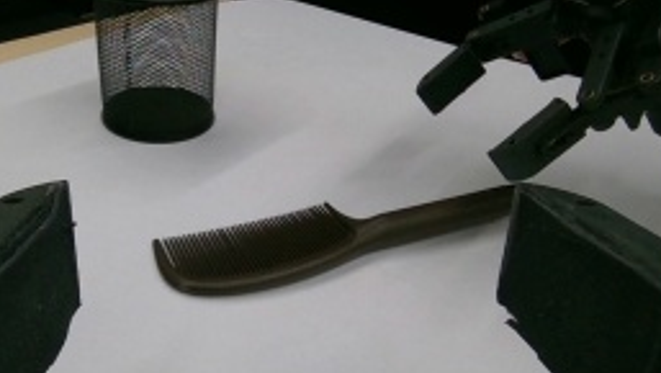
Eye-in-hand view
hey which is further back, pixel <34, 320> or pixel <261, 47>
pixel <261, 47>
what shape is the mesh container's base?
round
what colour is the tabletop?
white or light grey
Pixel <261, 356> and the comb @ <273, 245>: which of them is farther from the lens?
comb @ <273, 245>
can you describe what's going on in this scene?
a dark brown comb with a long handle is lying on a pale table, with a black mesh container standing behind it. dark gripper fingers show at the left and right edges, and another black robot gripper reaches in from the upper right.
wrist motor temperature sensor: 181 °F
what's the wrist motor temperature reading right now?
the wrist motor temperature is reading 181 °F.
